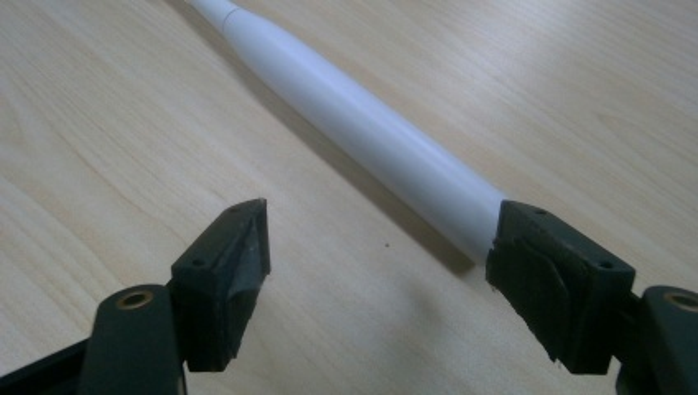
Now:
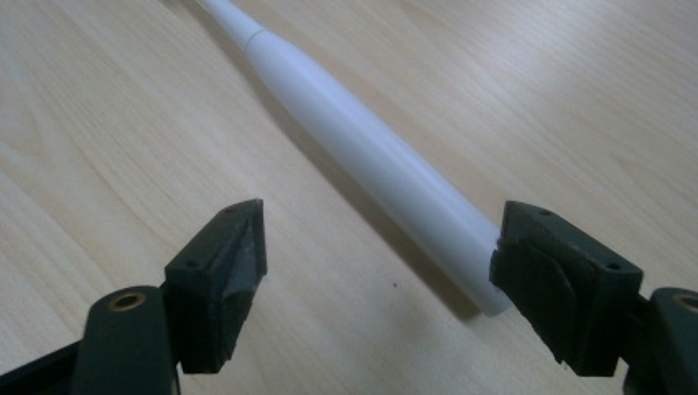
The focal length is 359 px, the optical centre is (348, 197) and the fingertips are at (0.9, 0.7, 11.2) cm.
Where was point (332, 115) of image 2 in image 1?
[312, 83]
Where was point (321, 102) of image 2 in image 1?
[300, 72]
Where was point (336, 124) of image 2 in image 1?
[317, 91]
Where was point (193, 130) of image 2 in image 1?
[175, 111]
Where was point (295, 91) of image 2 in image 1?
[273, 63]
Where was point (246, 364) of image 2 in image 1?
[252, 348]
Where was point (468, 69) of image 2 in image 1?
[444, 39]
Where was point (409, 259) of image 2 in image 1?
[398, 219]
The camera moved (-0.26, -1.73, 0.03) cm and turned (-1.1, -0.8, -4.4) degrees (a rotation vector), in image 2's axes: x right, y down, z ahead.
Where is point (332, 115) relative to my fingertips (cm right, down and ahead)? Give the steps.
Same point in image 1: (312, 83)
Lens distortion: small
With the camera's turn undone = (312, 83) rotated by (1.1, 0.8, 4.4) degrees = (326, 73)
Parallax in y = 73 - 115 = -42 px
Pixels from centre = 73 - 197 = -124 px
Depth = (focal length * move down - pixels from centre * move ahead) / parallax = (359 * (-1.73) - (-124) * 0.03) / (-42) = (-621.07 - (-3.72)) / (-42) = -617.35 / (-42) = 14.7 cm
Right of the camera = (x - centre x) * depth / focal length = (332 - 348) * 14.7 / 359 = -0.7 cm
Down from the camera = (y - centre y) * depth / focal length = (115 - 197) * 14.7 / 359 = -3.4 cm
From the fingertips = (right, down, depth) - fingertips = (-0.7, -3.4, 14.7) - (0.9, 0.7, 11.2) = (-1.6, -4.1, 3.5) cm
Is that point where the fingertips would close? no
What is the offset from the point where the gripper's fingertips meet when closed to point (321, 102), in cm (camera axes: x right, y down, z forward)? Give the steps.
Same point in image 1: (300, 72)
Lens distortion: small
With the camera's turn undone = (300, 72) rotated by (1.1, 0.8, 4.4) degrees = (315, 61)
Parallax in y = 61 - 102 = -41 px
Pixels from centre = 61 - 197 = -136 px
Depth = (focal length * move down - pixels from centre * move ahead) / parallax = (359 * (-1.73) - (-136) * 0.03) / (-41) = (-621.07 - (-4.08)) / (-41) = -616.99 / (-41) = 15.0 cm
Right of the camera = (x - centre x) * depth / focal length = (321 - 348) * 15.0 / 359 = -1.1 cm
Down from the camera = (y - centre y) * depth / focal length = (102 - 197) * 15.0 / 359 = -4.0 cm
From the fingertips = (right, down, depth) - fingertips = (-1.1, -4.0, 15.0) - (0.9, 0.7, 11.2) = (-2.0, -4.7, 3.8) cm
Is that point where the fingertips would close? no
